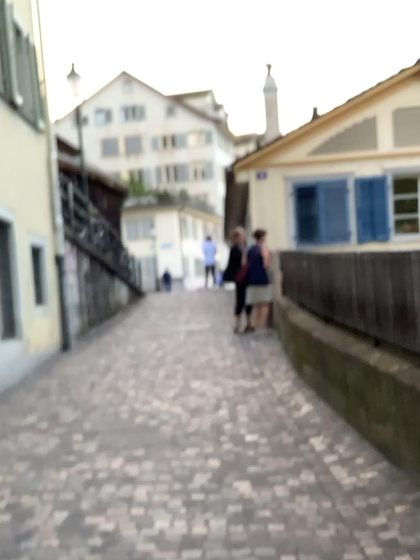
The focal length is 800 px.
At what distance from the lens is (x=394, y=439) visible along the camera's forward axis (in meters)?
4.69

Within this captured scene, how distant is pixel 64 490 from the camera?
4.43 meters

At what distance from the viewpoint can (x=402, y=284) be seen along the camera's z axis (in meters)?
4.73

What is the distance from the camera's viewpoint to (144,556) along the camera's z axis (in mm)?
3459

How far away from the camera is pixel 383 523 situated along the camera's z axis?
3.75 metres

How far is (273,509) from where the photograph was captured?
4039 millimetres
